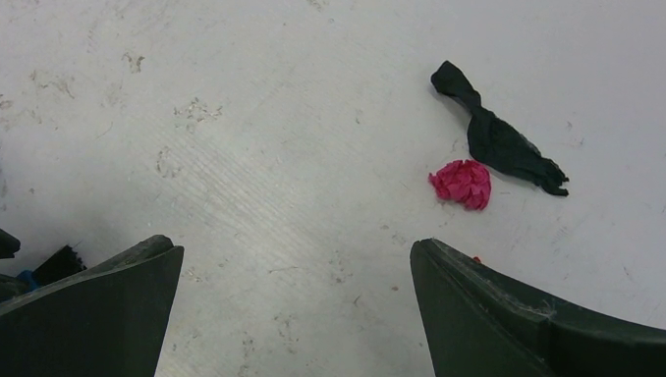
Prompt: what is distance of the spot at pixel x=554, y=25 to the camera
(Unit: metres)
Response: Its depth is about 0.383 metres.

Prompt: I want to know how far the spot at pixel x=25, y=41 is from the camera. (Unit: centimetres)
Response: 33.3 centimetres, roughly.

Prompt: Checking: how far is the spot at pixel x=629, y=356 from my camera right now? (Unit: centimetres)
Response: Roughly 5.4 centimetres from the viewpoint.

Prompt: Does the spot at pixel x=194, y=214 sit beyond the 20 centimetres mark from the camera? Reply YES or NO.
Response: YES.

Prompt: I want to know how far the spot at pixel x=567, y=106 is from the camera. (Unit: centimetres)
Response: Its depth is about 36.5 centimetres.

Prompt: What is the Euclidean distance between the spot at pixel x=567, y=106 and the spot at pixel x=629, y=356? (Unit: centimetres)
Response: I'd say 35.8 centimetres.

